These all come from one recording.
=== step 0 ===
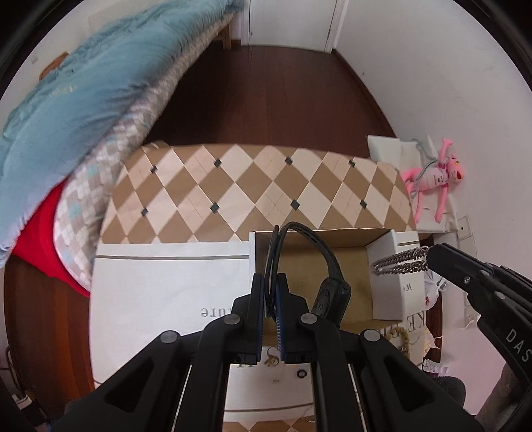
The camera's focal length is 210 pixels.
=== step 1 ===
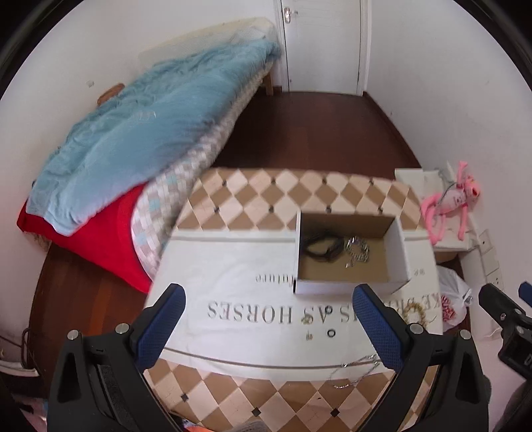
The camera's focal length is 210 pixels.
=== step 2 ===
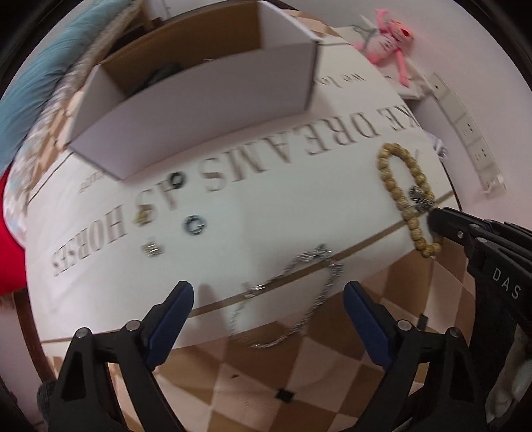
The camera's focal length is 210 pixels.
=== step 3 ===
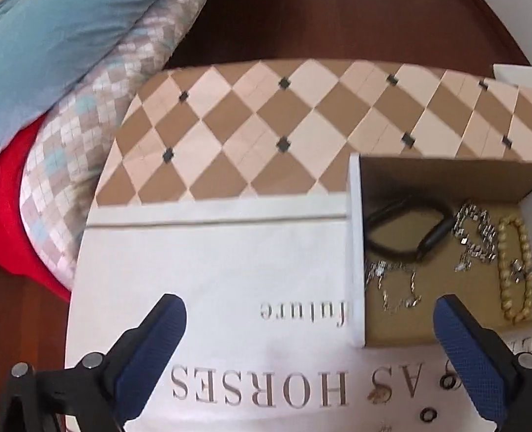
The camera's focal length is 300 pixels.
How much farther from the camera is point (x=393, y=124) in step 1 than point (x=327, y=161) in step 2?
1166 mm

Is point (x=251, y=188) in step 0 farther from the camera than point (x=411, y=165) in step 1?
Nope

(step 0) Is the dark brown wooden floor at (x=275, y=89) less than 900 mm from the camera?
Nope

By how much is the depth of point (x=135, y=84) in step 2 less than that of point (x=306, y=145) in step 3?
128 mm

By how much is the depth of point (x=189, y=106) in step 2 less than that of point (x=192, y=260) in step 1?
271 mm

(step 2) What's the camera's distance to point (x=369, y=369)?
111 mm

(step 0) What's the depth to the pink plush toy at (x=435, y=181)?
579 mm

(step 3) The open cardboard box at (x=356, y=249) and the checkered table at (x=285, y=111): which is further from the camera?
The checkered table

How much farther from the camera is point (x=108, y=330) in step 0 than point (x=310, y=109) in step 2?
61 mm

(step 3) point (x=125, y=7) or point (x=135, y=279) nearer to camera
Point (x=135, y=279)

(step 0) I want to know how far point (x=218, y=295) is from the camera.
255 mm

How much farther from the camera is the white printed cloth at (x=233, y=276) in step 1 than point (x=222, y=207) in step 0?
54 mm

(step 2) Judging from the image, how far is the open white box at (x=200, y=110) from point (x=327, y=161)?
98 mm

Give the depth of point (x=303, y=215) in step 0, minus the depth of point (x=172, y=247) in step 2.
169 mm

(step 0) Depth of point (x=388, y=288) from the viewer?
225 mm

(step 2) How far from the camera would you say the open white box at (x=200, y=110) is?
114 mm

